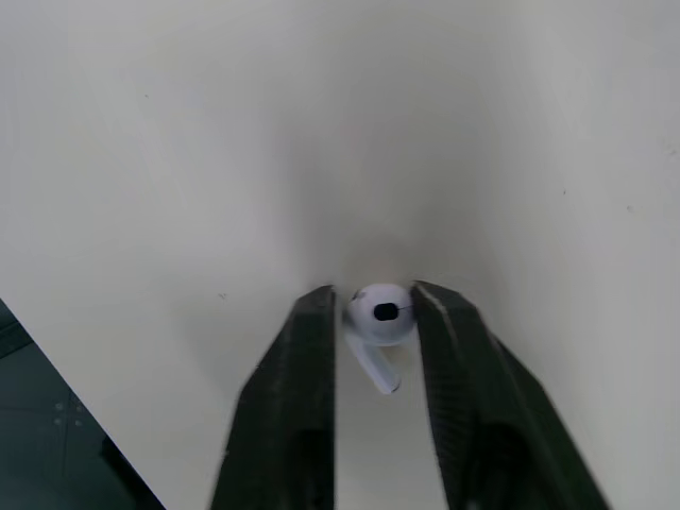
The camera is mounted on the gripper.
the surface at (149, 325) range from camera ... 0.104 meters
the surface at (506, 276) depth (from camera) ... 0.101 meters
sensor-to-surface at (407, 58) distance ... 0.085 meters
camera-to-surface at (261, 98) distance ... 0.087 meters
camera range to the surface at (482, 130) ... 0.090 meters
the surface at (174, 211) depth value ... 0.096 meters
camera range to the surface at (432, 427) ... 0.080 meters
